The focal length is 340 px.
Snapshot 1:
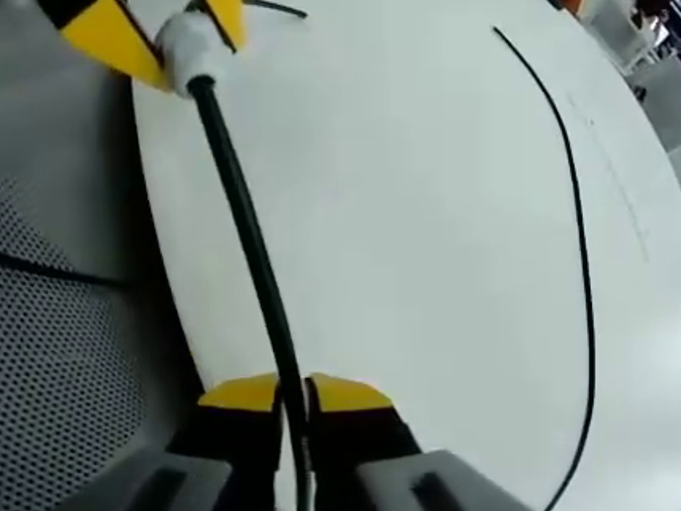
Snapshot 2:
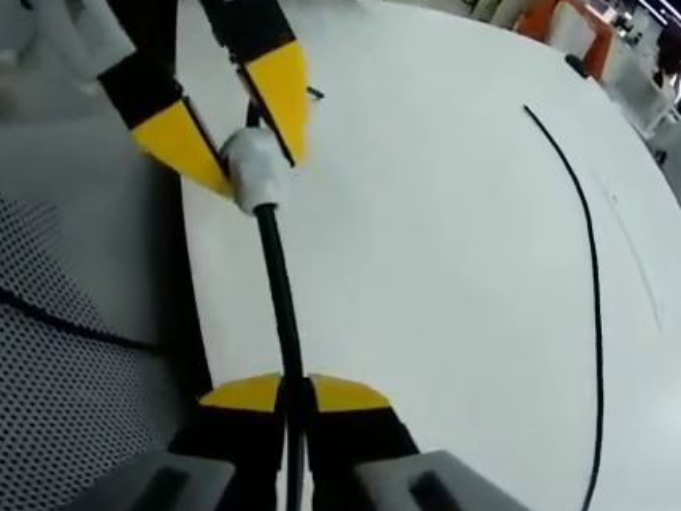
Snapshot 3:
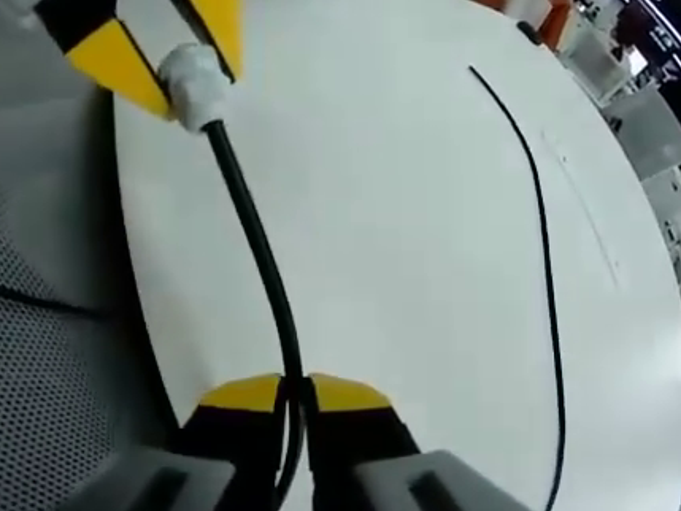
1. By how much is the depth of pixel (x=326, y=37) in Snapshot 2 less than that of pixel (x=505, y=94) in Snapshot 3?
7 centimetres
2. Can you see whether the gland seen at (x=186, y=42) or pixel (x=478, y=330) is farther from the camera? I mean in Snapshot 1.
pixel (x=478, y=330)
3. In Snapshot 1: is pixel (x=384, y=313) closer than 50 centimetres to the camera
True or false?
true
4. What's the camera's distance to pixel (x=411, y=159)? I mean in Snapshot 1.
25 centimetres
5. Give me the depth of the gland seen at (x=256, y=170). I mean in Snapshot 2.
10 centimetres
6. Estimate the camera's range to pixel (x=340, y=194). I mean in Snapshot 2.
26 centimetres
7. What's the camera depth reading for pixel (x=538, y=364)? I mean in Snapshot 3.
27 centimetres
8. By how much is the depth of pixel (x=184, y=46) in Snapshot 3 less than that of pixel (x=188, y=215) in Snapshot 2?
13 centimetres
